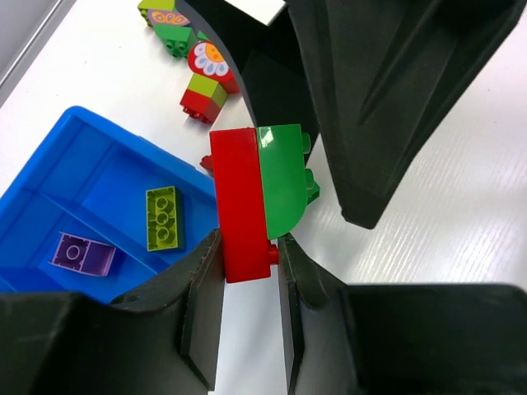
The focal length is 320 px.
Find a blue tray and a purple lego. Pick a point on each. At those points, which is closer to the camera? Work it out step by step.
Blue tray: at (83, 184), depth ≈ 35.0 cm
Purple lego: at (88, 257), depth ≈ 30.6 cm
Depths: 30.6 < 35.0
Answer: purple lego
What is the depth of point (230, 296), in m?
0.323
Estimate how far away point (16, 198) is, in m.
0.290
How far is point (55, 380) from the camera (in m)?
0.034
